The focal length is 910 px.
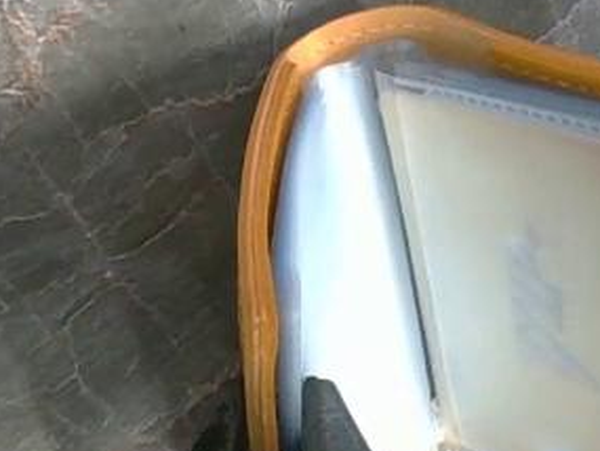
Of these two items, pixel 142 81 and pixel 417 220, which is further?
pixel 417 220

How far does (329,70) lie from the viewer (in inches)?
5.70

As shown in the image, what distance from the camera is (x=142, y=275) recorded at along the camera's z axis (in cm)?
14.6

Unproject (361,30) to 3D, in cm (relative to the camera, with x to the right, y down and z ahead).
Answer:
(1.0, -3.1, 14.7)

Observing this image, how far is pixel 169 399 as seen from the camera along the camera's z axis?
15.7cm

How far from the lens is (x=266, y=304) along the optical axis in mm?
143

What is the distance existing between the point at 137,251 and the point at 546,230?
63mm

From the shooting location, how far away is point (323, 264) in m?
0.153

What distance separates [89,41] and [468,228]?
66 millimetres

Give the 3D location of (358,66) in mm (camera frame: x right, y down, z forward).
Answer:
(9, -25, 147)

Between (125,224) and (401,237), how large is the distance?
0.166 ft

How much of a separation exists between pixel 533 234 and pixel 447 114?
0.074ft

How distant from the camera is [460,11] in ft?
0.543

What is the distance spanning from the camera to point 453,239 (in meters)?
0.154

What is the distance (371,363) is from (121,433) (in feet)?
0.159

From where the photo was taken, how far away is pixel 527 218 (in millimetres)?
138

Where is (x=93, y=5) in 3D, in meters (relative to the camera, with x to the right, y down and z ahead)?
(-0.028, -0.030, 0.127)

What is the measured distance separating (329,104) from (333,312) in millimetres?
37

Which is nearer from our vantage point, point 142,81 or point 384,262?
point 142,81

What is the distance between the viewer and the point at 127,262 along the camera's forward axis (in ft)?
0.470
